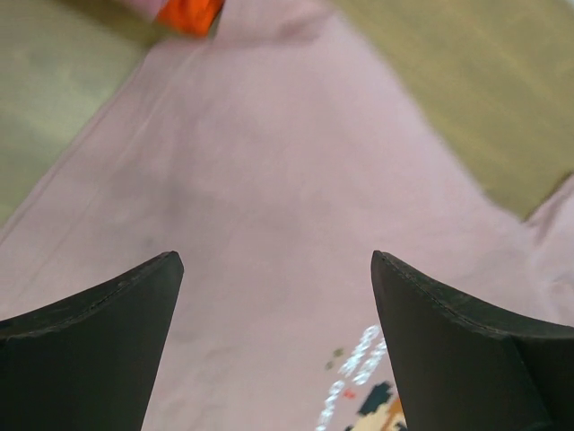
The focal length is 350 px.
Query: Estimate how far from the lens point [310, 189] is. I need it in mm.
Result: 280
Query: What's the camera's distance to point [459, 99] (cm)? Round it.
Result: 32
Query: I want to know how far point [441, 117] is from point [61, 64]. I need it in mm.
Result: 294
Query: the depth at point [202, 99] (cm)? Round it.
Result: 24
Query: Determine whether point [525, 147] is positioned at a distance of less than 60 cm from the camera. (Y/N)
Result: Y
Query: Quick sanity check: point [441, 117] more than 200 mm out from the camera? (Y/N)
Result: Y
